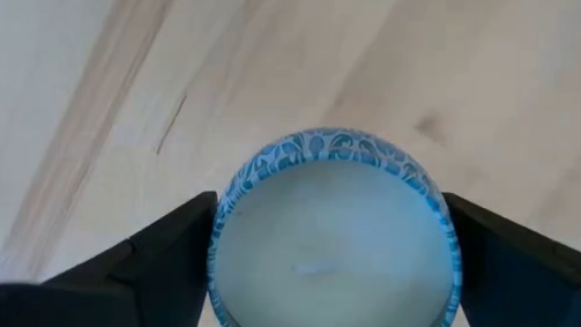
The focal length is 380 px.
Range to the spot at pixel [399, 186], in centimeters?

about 8.0 cm

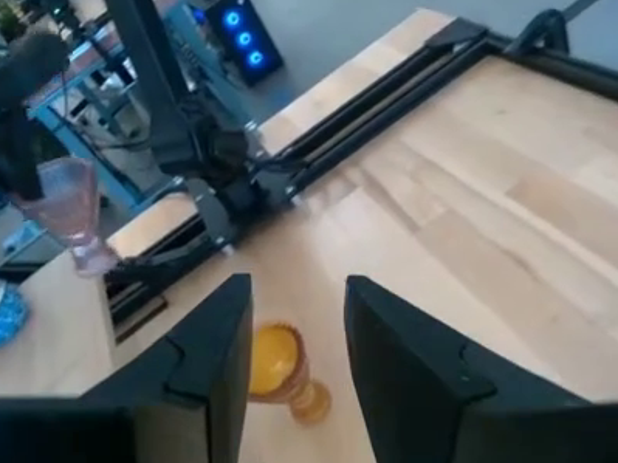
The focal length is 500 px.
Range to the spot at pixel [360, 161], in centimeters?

about 63.9 cm

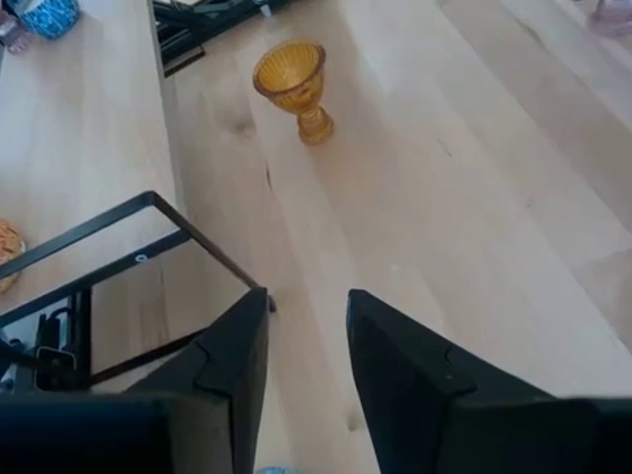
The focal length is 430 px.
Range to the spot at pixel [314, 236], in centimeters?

about 40.0 cm

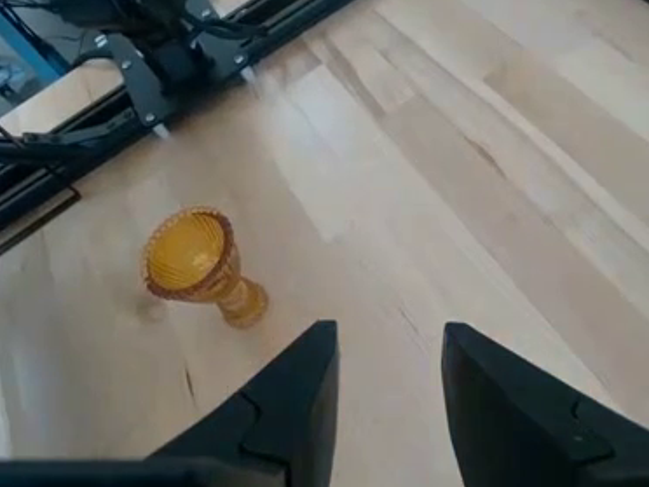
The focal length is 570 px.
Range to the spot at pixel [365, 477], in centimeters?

about 35.3 cm

